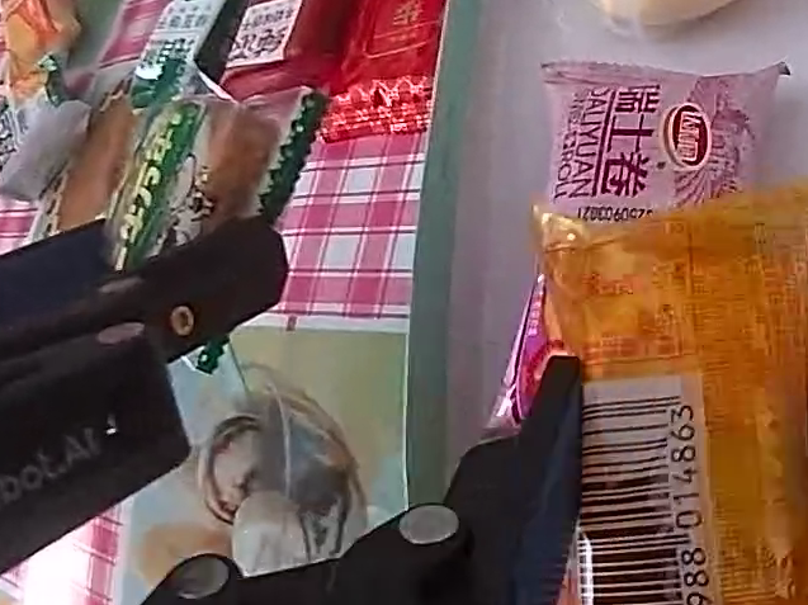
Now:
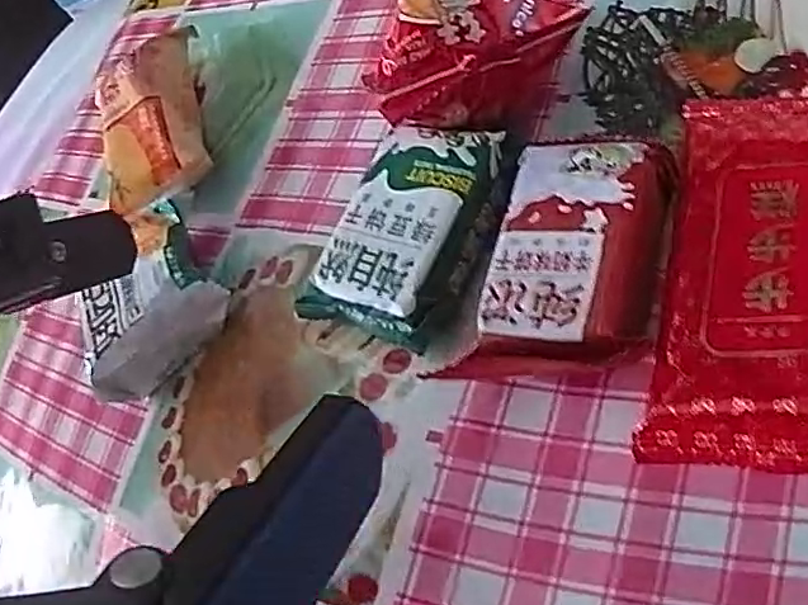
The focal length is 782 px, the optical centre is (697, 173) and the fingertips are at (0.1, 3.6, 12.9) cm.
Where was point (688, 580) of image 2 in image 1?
[347, 213]
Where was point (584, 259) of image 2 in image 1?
[291, 10]
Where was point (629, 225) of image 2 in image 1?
out of view
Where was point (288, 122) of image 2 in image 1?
out of view
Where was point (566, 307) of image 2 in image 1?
[275, 40]
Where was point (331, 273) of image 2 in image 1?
[146, 63]
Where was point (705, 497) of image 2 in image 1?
[364, 158]
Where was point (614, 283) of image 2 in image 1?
[307, 21]
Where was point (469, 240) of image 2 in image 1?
[234, 23]
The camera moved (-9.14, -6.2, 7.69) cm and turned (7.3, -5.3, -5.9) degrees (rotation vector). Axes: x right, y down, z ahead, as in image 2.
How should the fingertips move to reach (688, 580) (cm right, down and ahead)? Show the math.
Same point in image 1: (347, 213)
Lens distortion: too large to triangulate
Depth ≈ 16.5 cm
Right of the camera ≈ -0.2 cm
Down from the camera ≈ 9.5 cm
Offset = (right, down, depth) - fingertips = (-0.2, 9.5, 16.5) - (0.1, 3.6, 12.9) = (-0.3, 5.9, 3.6) cm
Between the fingers? no
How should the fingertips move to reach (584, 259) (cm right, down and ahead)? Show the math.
Same point in image 1: (291, 10)
Lens distortion: too large to triangulate
Depth ≈ 19.8 cm
Right of the camera = (x - centre x) · depth / focal length = (584 - 697) · 19.8 / 782 = -2.9 cm
Down from the camera = (y - centre y) · depth / focal length = (259 - 173) · 19.8 / 782 = 2.2 cm
Offset = (right, down, depth) - fingertips = (-2.9, 2.2, 19.8) - (0.1, 3.6, 12.9) = (-3.0, -1.4, 6.9) cm
Between the fingers? no
